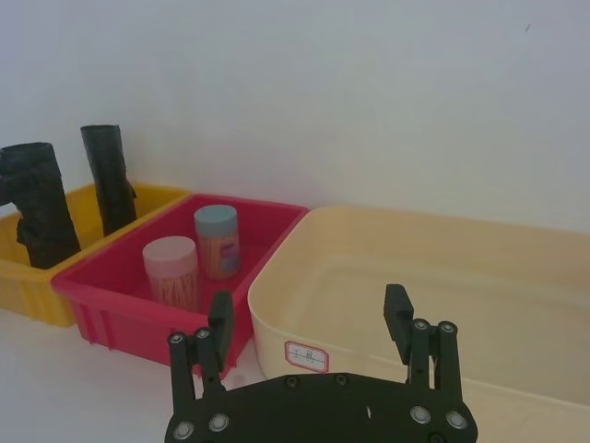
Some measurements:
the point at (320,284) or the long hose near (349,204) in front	long hose not found
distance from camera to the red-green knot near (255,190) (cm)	no red-green knot visible
